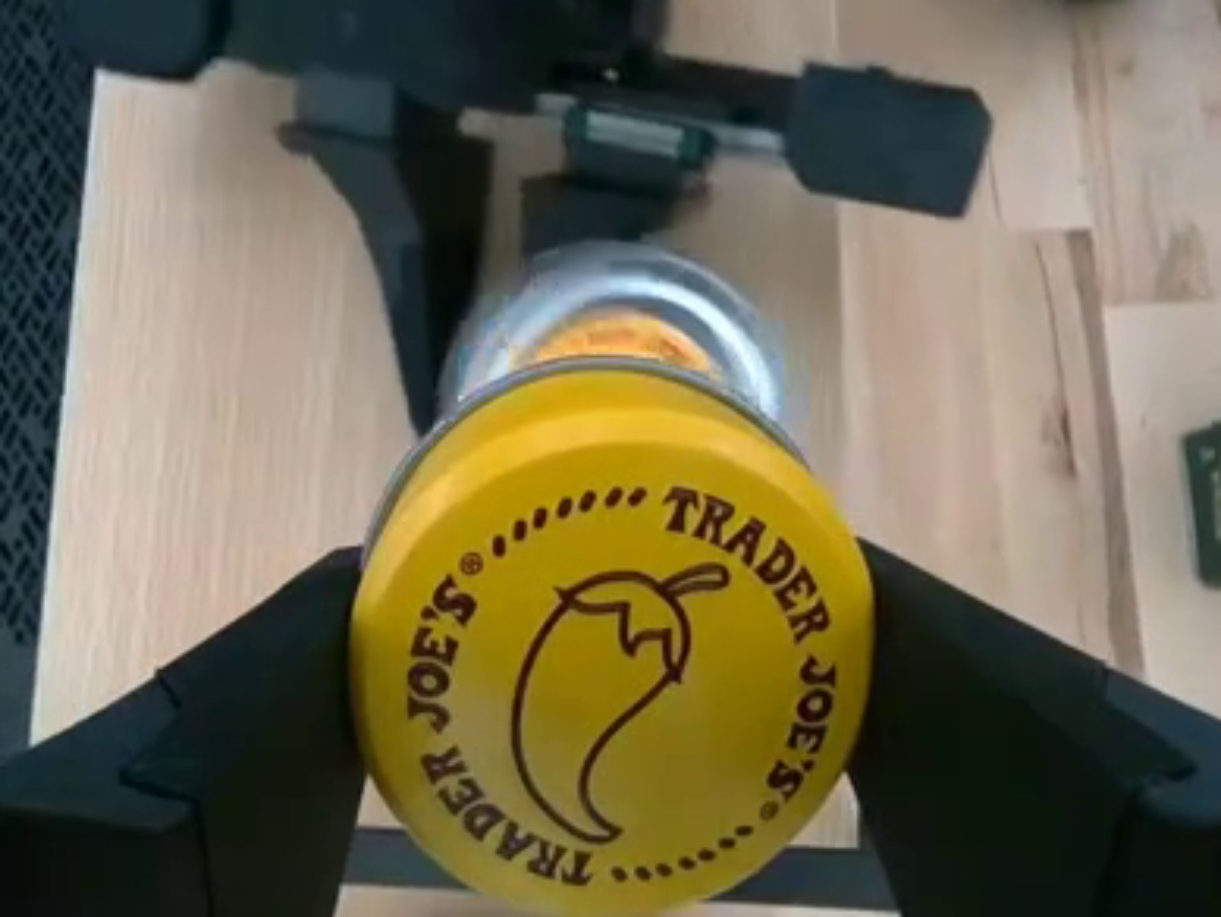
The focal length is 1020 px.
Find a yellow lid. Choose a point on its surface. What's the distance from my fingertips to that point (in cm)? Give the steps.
Where the fingertips would meet: pixel (610, 596), depth: about 11.0 cm
Yellow lid: pixel (610, 639), depth: about 8.4 cm
Forward = object depth - fingertip depth = 8.4 - 11.0 = -2.6 cm
Right of the fingertips: about -0.2 cm
Down from the fingertips: about -0.1 cm
Straight-line distance = sqrt(forward^2 + right^2 + down^2) = sqrt((-2.6)^2 + (-0.2)^2 + (-0.1)^2) = 2.6 cm
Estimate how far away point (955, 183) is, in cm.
17.0
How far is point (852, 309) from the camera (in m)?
0.39
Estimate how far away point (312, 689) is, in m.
0.08
